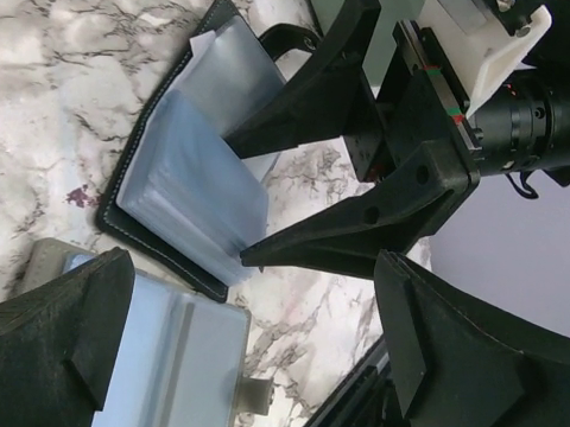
> How much lateral travel brings the tool tip in line with the black card holder @ (284,38)?
Right by 14 millimetres.
> How far should I advance the hand so its fingertips are level with the black card holder @ (284,38)?
213 millimetres.
